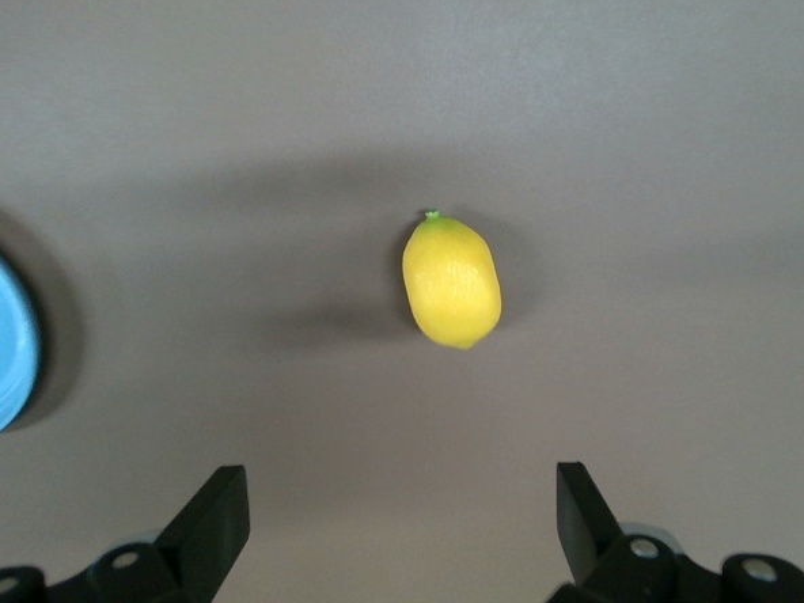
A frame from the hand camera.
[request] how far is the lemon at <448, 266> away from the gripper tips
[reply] Looks like 0.171 m.
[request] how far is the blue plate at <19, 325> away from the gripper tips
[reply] Looks like 0.358 m.
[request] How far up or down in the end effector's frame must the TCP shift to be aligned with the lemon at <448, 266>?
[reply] You'd move 0.049 m up.
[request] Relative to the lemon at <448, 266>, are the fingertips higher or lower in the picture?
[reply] The fingertips are lower in the picture.
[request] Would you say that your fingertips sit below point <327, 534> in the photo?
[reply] No.
